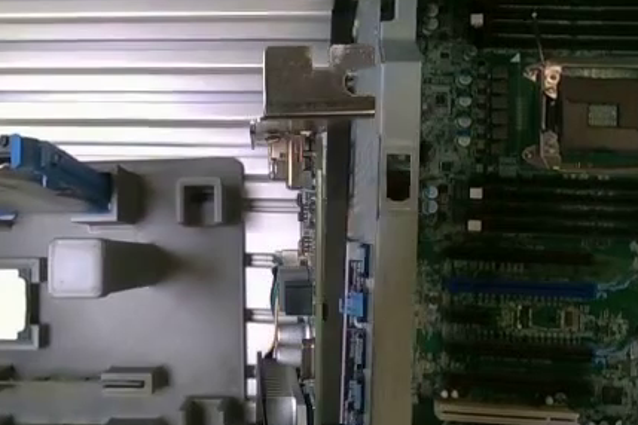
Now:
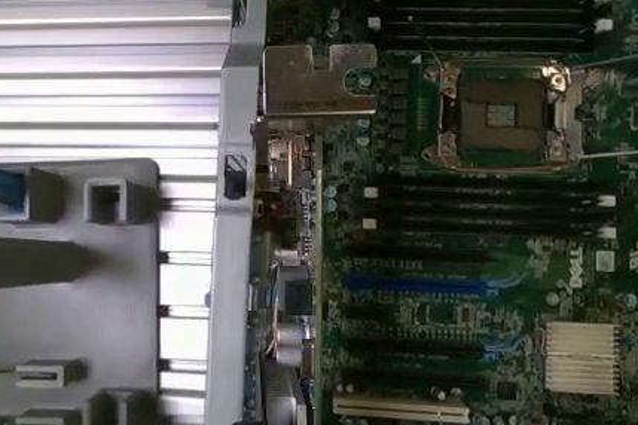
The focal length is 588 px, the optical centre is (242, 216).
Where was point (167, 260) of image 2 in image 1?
[250, 263]
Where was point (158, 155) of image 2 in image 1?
[237, 154]
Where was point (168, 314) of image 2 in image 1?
[252, 318]
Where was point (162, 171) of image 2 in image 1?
[247, 171]
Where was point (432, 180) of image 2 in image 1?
[532, 181]
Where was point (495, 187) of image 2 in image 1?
[598, 189]
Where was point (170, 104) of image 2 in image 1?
[253, 102]
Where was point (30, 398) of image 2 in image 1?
[111, 407]
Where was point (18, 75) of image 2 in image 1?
[91, 69]
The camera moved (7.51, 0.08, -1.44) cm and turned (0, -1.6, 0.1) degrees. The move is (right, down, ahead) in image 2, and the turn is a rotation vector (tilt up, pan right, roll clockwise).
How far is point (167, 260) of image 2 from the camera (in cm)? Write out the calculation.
In image 1: (250, 263)
Lens distortion: small
Corrected for the turn = (250, 263) rotated by (0, 1.6, -0.1) degrees = (267, 263)
Disparity in x = 267 − 167 = 100 px
Pixels from centre = 267 − 242 = 25 px
Depth = (focal length × move right − pixels from centre × move ahead) ÷ disparity = (588 × 7.51 − 25 × (-1.44)) ÷ 100 = (4415.88 − (-36)) ÷ 100 = 4451.88 ÷ 100 = 44.5 cm
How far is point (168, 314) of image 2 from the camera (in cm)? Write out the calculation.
In image 1: (252, 318)
Lens distortion: small
Corrected for the turn = (252, 318) rotated by (0, 1.6, -0.1) degrees = (269, 318)
Disparity in x = 269 − 168 = 101 px
Pixels from centre = 269 − 242 = 27 px
Depth = (focal length × move right − pixels from centre × move ahead) ÷ disparity = (588 × 7.51 − 27 × (-1.44)) ÷ 101 = (4415.88 − (-38.88)) ÷ 101 = 4454.76 ÷ 101 = 44.1 cm
